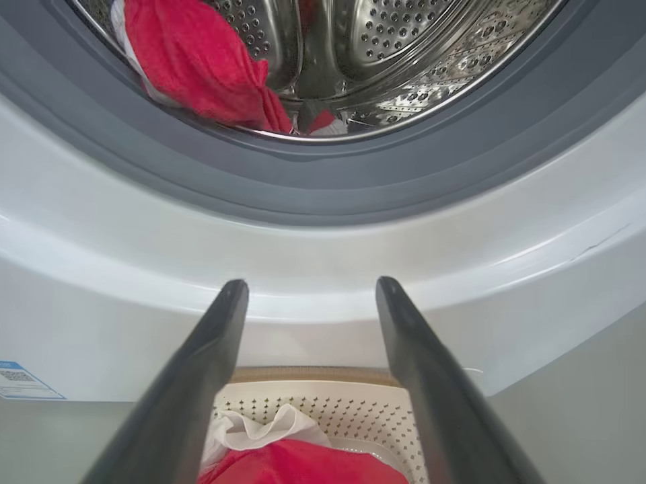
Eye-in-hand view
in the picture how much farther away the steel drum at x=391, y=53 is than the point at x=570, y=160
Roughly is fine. 29 centimetres.
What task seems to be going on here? Laundry is being moved between a washing machine and a basket.
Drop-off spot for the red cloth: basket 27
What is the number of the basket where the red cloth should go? Basket 27
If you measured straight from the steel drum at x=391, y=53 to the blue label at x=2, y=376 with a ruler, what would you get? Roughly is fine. 62 centimetres.
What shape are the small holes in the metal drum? Round
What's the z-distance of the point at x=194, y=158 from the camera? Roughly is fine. 18 centimetres.
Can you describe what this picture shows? A two-fingered gripper is in front of an open white front-loading washing machine with red and white cloth in its metal drum, and more red and white cloth sits in a perforated basket below.
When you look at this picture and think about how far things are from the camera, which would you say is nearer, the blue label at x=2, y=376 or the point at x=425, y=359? The point at x=425, y=359.
